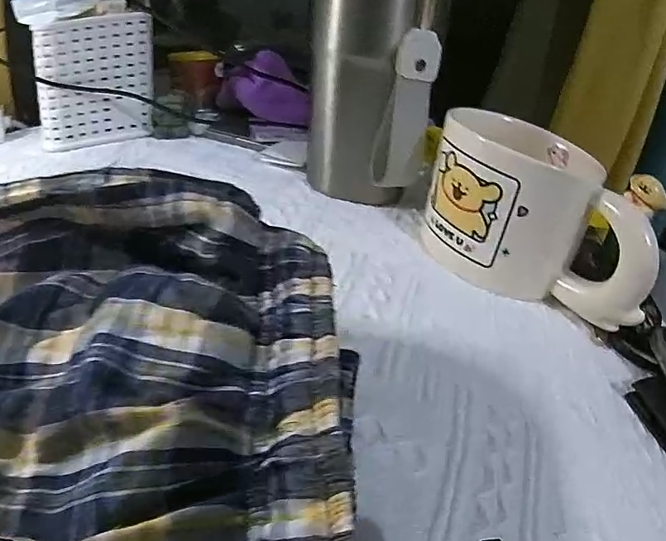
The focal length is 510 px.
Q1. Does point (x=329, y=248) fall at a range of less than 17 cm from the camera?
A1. no

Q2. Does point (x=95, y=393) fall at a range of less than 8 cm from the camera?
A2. no

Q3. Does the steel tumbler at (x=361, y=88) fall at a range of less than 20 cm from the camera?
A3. no

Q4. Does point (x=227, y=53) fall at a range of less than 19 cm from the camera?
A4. no

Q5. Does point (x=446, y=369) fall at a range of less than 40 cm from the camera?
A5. yes

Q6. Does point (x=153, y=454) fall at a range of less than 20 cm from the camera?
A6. yes

